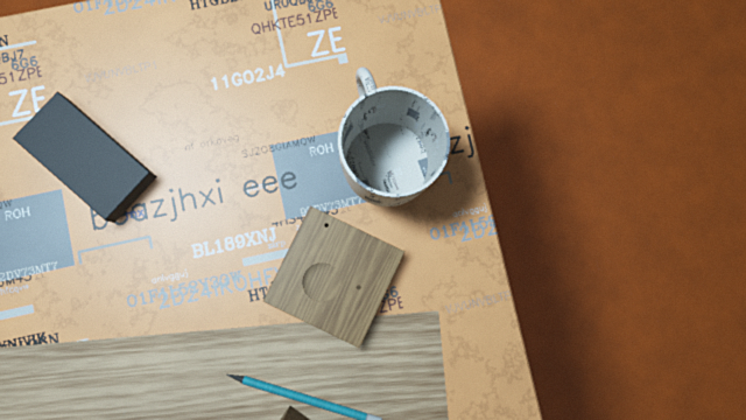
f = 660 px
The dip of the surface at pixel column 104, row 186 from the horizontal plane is 0 degrees.
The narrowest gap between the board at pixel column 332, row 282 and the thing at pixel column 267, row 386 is 5.3 centimeters.
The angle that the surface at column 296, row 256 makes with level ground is 0 degrees.
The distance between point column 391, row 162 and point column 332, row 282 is 12.4 centimeters.
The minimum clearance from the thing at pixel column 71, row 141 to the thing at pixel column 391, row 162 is 16.9 centimeters.
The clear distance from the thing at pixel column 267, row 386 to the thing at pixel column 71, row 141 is 17.1 centimeters.
